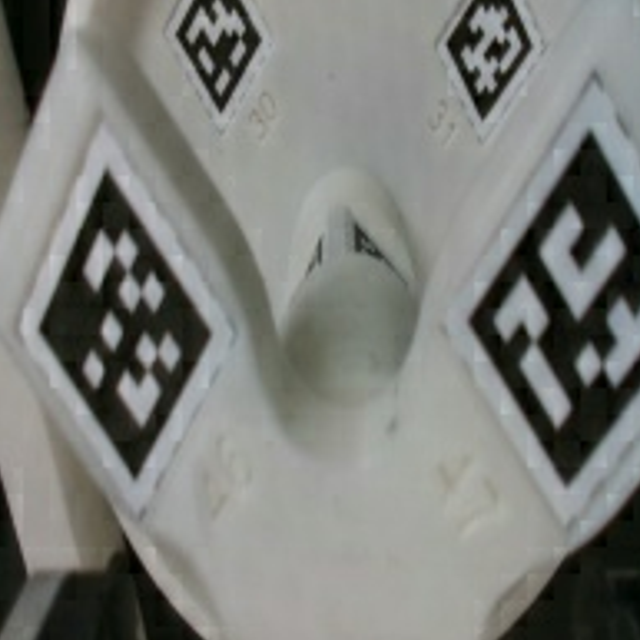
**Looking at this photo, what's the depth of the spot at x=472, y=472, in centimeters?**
7.3

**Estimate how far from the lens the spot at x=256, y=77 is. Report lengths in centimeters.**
17.6

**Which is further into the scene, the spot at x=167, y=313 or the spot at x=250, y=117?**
spot at x=250, y=117

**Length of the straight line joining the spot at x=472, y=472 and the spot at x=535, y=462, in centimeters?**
0.8

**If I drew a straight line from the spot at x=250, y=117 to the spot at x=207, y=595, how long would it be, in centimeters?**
11.5

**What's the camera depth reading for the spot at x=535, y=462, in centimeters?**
7.2

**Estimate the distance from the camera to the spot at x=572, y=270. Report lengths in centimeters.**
6.7

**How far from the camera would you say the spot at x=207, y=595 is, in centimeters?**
8.3

